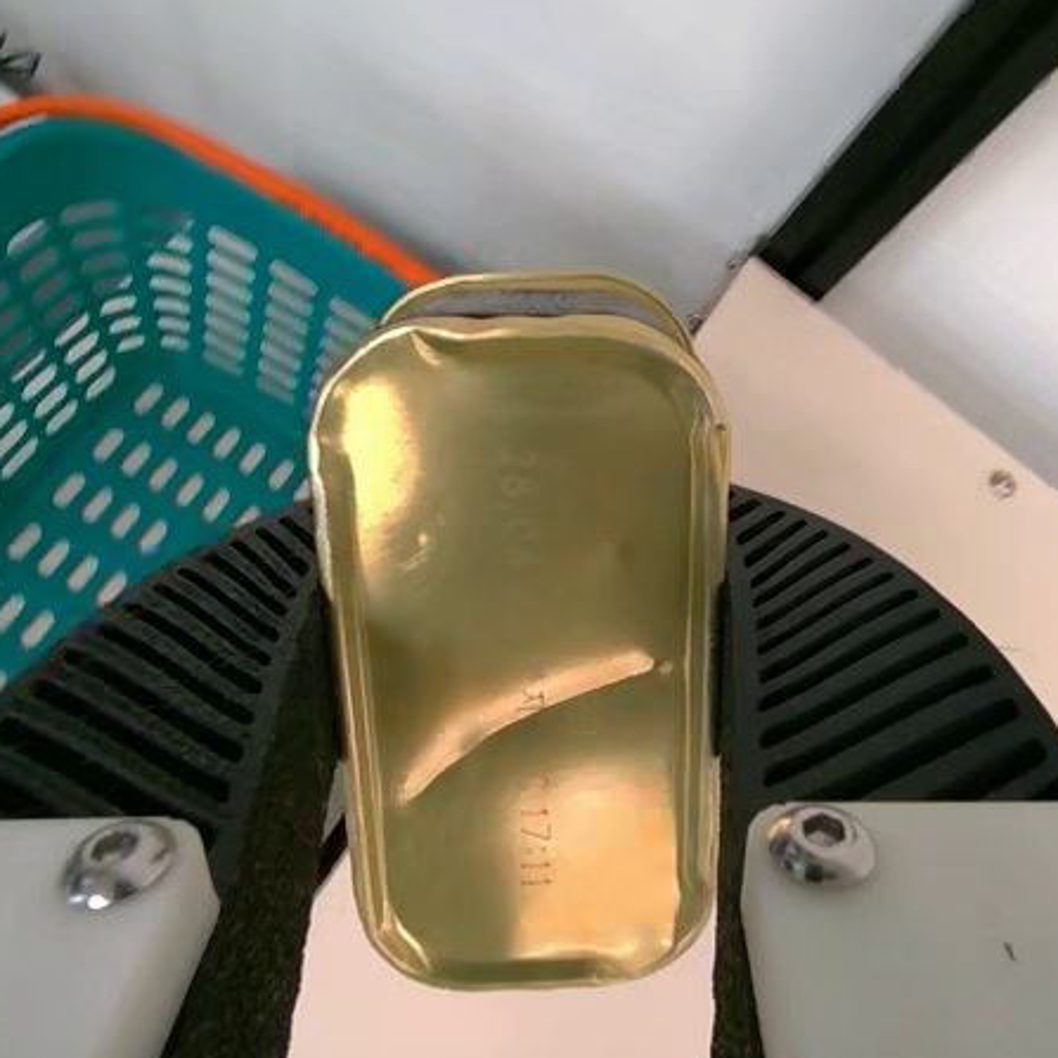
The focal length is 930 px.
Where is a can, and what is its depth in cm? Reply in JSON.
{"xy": [529, 675], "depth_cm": 11.2}
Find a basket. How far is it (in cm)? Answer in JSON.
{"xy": [102, 436], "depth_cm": 53.1}
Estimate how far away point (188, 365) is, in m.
0.554
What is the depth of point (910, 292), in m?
0.483
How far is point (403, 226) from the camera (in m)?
0.634
